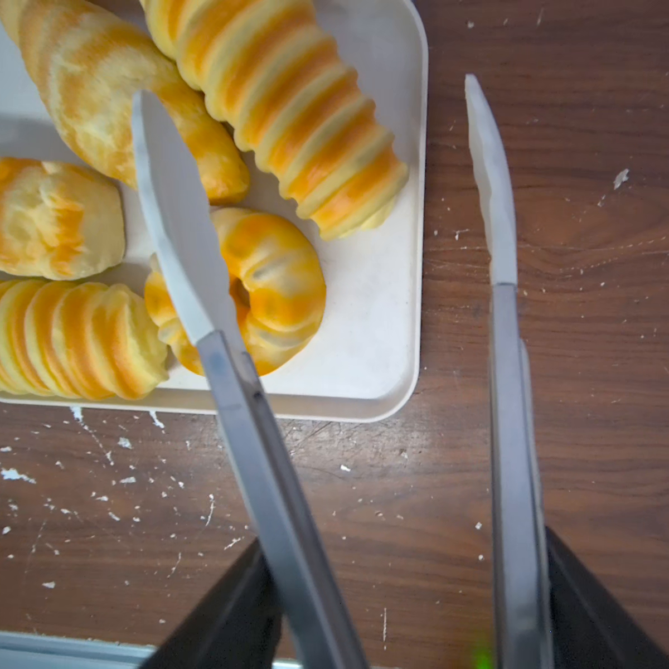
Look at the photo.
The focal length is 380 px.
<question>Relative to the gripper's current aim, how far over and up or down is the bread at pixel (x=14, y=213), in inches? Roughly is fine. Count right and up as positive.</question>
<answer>-8, 2</answer>
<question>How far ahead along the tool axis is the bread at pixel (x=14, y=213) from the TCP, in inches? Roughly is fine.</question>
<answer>6</answer>
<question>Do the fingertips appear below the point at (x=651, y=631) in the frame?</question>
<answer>no</answer>
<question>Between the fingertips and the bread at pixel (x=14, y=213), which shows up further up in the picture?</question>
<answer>the bread at pixel (x=14, y=213)</answer>
